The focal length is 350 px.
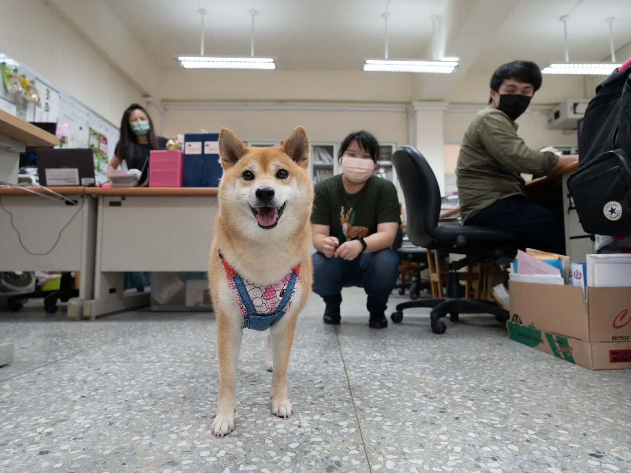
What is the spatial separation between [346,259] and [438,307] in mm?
620

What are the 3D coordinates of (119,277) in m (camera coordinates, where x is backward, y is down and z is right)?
(-2.82, 0.32, -1.51)

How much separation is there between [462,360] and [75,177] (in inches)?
109

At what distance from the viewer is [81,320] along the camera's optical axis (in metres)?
2.42

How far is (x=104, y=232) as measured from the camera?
258 centimetres

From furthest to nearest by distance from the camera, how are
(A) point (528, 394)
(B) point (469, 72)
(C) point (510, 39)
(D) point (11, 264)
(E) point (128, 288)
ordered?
(B) point (469, 72), (C) point (510, 39), (E) point (128, 288), (D) point (11, 264), (A) point (528, 394)

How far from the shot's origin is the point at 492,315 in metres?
2.52

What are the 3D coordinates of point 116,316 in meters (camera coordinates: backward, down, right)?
(-2.66, 0.58, -1.45)

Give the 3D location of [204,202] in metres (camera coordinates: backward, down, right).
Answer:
(-2.58, -0.24, -0.79)

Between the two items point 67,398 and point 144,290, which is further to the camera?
point 144,290

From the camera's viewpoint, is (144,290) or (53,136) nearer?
(53,136)

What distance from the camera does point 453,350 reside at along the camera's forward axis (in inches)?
61.6

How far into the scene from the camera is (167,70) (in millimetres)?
6715

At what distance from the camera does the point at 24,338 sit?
6.14 feet

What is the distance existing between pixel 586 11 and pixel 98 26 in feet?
22.1

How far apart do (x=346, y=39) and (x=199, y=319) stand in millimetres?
5233

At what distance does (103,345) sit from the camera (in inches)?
67.7

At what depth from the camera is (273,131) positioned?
676 cm

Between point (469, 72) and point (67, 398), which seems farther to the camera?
point (469, 72)

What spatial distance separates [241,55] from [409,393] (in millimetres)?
6165

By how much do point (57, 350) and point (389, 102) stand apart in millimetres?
6467

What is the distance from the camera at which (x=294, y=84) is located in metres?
6.76

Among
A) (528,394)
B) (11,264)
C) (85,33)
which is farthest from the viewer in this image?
(85,33)
